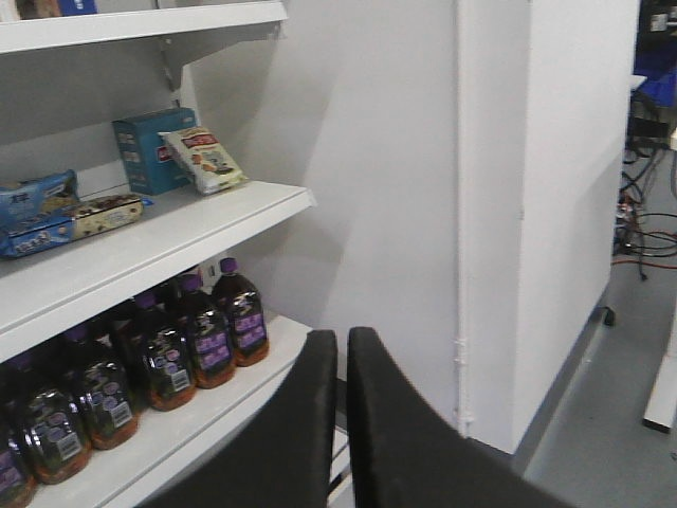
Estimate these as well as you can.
the spot at pixel column 447, row 230 observed depth ... 101cm
the spot at pixel column 236, row 420 observed depth ... 88cm
the spot at pixel column 508, row 428 observed depth ... 110cm
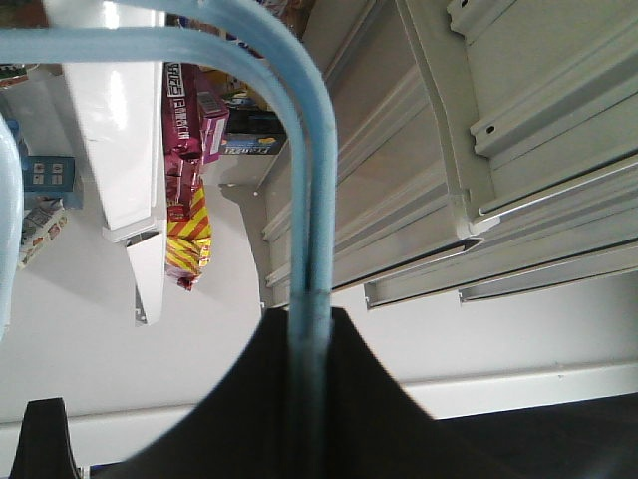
the spot at pixel column 438, row 143 observed depth ... 50cm
the spot at pixel column 194, row 40 observed depth ... 12cm
the spot at pixel column 325, row 208 observed depth ... 10cm
